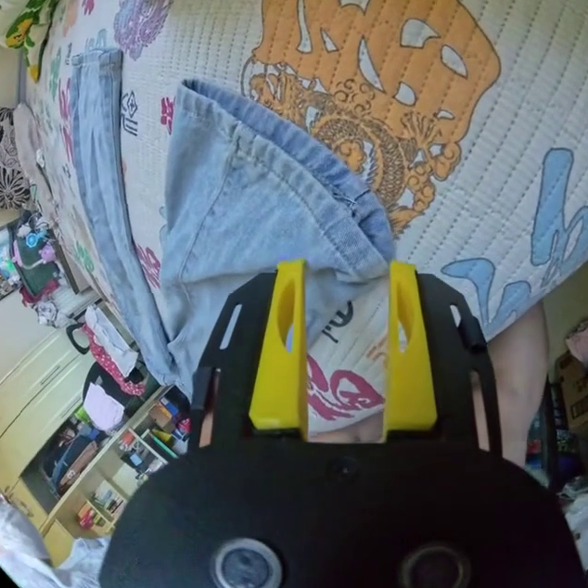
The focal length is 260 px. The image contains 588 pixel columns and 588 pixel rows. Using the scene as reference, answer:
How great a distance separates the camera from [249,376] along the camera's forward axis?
0.076 metres

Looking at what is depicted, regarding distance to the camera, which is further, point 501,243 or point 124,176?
point 124,176

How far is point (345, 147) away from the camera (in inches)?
5.86

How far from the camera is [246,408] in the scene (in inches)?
2.72

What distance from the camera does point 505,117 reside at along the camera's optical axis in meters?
0.086

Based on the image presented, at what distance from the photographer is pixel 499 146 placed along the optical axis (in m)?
0.097

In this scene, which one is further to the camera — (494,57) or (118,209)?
(118,209)

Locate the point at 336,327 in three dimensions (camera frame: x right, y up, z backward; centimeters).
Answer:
(4.1, -3.4, -25.5)

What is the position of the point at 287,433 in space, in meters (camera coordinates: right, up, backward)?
(-0.003, -0.037, -0.064)

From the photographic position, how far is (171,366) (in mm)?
716

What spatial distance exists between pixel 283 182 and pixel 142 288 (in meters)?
0.491

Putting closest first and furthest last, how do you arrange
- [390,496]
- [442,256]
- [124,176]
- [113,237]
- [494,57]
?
[390,496]
[494,57]
[442,256]
[124,176]
[113,237]

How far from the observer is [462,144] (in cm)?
10.9

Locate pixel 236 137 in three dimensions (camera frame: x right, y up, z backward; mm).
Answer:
(-49, 120, -182)

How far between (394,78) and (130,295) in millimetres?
762

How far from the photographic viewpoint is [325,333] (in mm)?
270

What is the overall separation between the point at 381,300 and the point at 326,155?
119 mm

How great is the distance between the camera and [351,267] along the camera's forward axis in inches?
7.25

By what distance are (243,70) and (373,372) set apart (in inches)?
12.02

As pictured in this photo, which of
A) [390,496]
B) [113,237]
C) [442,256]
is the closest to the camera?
[390,496]

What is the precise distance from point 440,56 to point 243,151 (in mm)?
154

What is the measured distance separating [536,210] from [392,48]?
5.03 inches

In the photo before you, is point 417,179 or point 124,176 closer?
point 417,179
